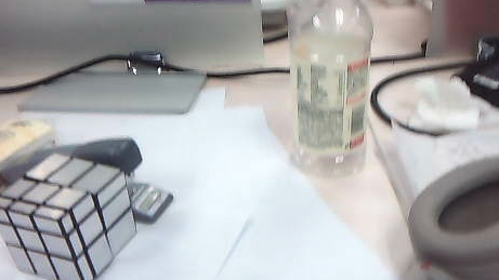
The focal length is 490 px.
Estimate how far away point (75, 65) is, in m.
0.60
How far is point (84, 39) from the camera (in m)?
0.59
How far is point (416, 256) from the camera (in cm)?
33.5
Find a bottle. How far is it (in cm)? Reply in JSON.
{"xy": [330, 36], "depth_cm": 35.4}
